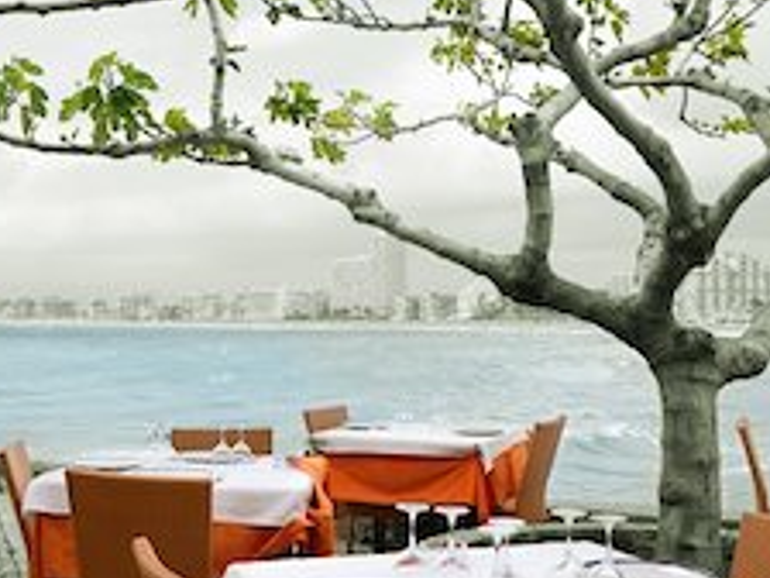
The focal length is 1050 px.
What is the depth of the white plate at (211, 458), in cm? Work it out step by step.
Edge pixels: (175, 458), (256, 456)
Actual size ≈ 37.4 cm
Size in the image = √((256 − 175)² + (458 − 456)²) = 81 px
Depth = focal length × actual size ÷ size in the image = 1050 × 37.4 ÷ 81 = 484.8 cm
